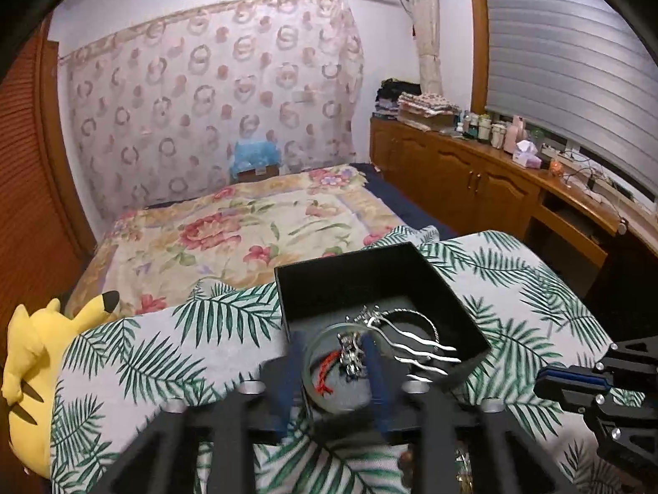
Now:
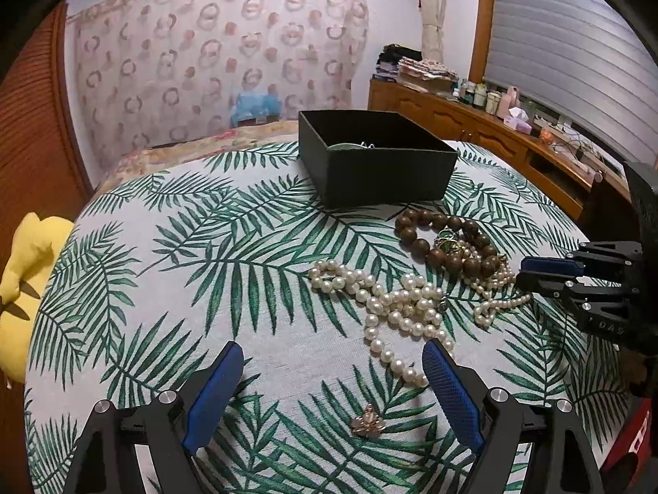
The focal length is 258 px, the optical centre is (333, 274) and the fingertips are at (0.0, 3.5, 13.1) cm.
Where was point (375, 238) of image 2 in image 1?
[374, 477]
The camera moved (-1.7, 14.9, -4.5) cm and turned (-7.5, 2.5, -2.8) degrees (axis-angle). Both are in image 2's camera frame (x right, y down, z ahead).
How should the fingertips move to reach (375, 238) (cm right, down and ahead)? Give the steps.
In image 1: (374, 477)
Lens distortion: too large to triangulate
Depth ≈ 19.8 cm
Right of the camera = (x - centre x) * depth / focal length = (375 - 333) * 19.8 / 258 = 3.2 cm
Down from the camera = (y - centre y) * depth / focal length = (238 - 274) * 19.8 / 258 = -2.8 cm
From the fingertips = (right, down, depth) - fingertips = (3.2, -2.8, 19.8) - (0.0, 3.5, 13.1) = (3.2, -6.3, 6.7) cm
Between the fingers? no
